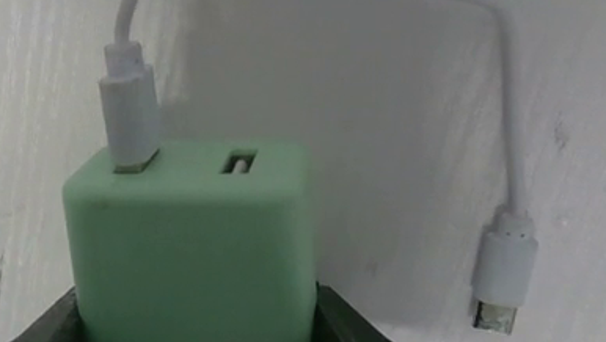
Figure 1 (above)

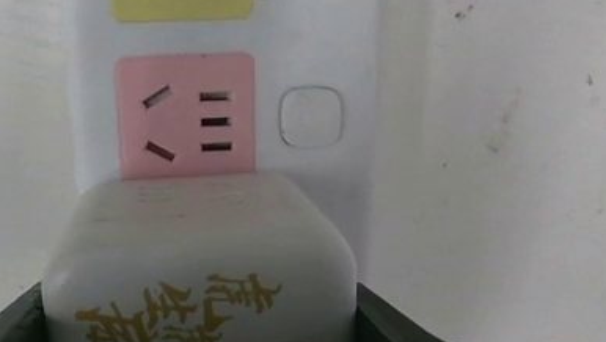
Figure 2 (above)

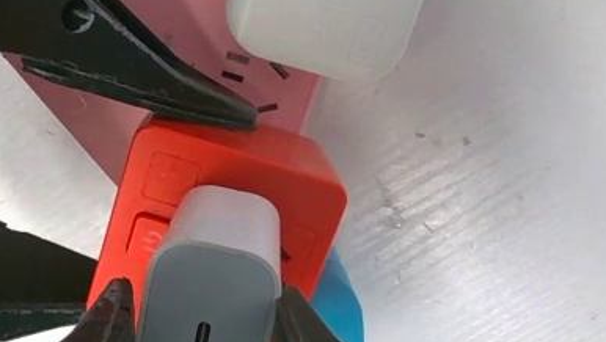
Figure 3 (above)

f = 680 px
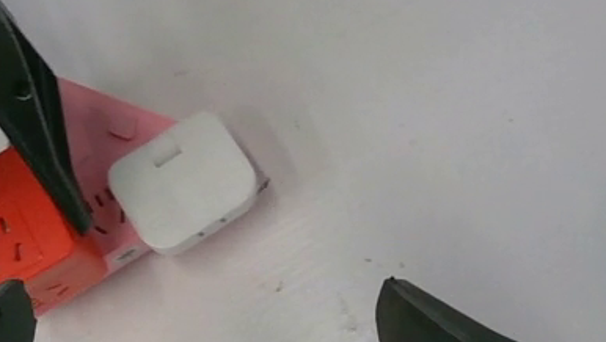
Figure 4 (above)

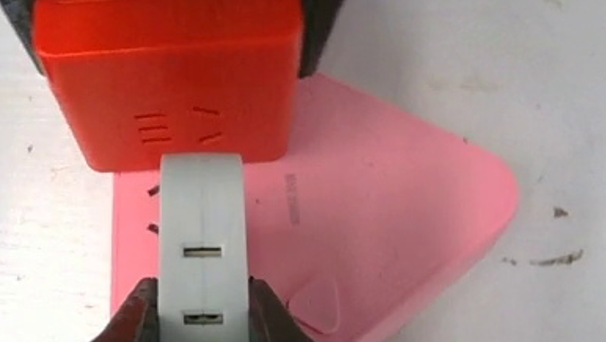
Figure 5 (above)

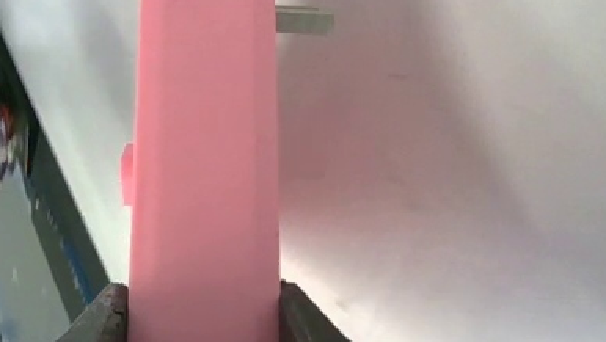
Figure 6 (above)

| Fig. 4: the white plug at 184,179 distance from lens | 326 mm |
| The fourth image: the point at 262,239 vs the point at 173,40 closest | the point at 262,239 |
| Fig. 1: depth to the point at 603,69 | 140 mm |
